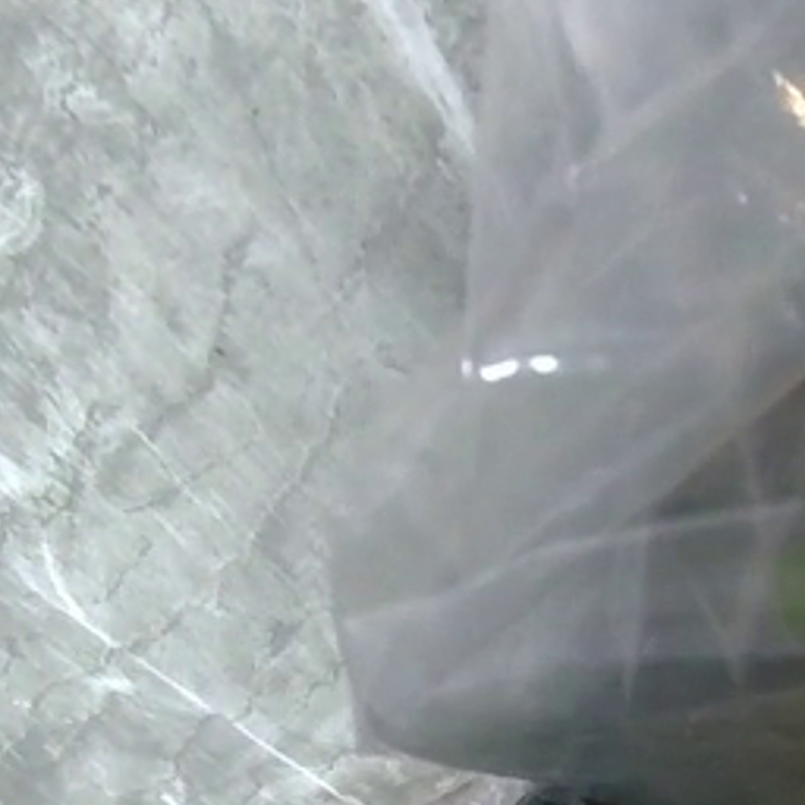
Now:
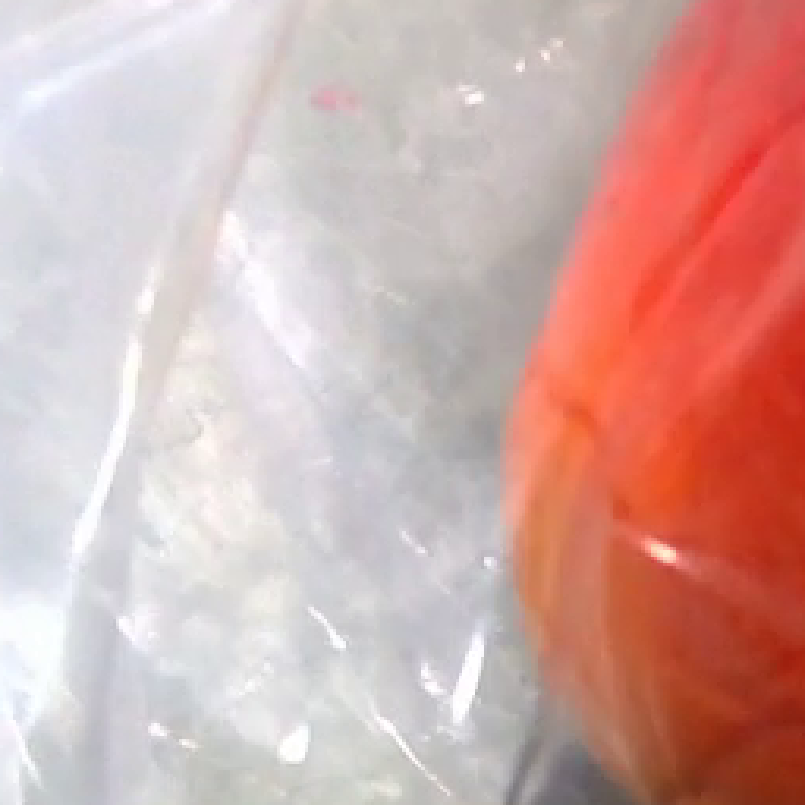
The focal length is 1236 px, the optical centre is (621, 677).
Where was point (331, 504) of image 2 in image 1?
out of view
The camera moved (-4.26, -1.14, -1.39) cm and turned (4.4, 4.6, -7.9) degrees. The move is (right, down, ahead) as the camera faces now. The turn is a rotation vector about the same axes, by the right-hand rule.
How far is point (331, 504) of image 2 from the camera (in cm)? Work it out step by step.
Same point in image 1: out of view, so can't triangulate
Estimated depth: about 13.0 cm
